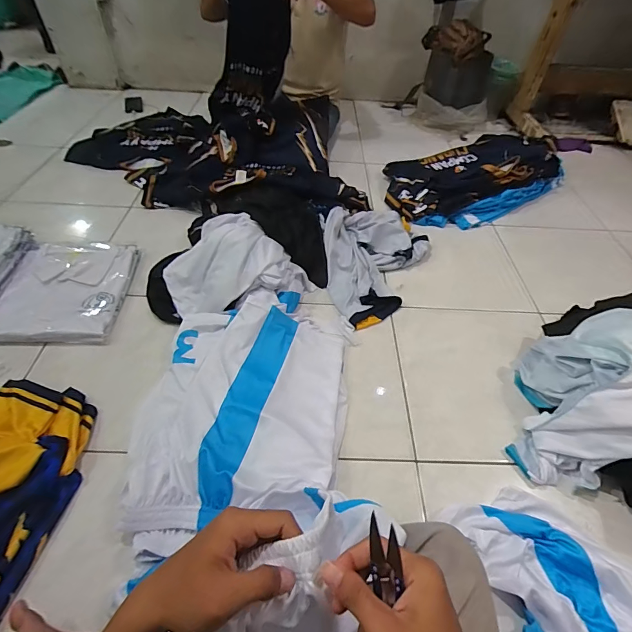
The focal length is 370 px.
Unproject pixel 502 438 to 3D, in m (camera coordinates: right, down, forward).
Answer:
(0.370, 0.242, 0.737)

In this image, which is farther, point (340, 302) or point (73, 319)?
point (340, 302)

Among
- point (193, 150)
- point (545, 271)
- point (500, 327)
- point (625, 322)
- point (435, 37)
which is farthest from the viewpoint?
point (435, 37)

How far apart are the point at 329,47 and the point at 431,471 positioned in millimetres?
1421

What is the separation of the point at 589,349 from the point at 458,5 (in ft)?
5.01

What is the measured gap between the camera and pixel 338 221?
1.01 metres

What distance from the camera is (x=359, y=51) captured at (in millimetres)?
1626

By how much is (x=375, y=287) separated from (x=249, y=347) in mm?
379

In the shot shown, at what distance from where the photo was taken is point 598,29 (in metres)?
1.63

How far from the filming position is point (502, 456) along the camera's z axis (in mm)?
710

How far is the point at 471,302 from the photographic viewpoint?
38.88 inches

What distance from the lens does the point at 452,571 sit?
0.42 m

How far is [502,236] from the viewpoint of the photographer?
1.17m

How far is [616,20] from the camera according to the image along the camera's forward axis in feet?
5.21

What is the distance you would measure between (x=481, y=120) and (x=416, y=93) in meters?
0.33

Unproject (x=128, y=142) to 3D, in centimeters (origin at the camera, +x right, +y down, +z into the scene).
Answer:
(-65.9, -60.9, 130.7)

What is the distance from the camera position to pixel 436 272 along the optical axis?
1.05m

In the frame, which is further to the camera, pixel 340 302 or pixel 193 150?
pixel 193 150

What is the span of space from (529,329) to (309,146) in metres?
0.92

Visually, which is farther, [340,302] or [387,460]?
[340,302]

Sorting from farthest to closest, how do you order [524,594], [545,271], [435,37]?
1. [435,37]
2. [545,271]
3. [524,594]

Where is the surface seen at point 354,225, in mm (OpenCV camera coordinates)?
(110, -260, 1065)

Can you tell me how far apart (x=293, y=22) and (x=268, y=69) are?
8.28 inches
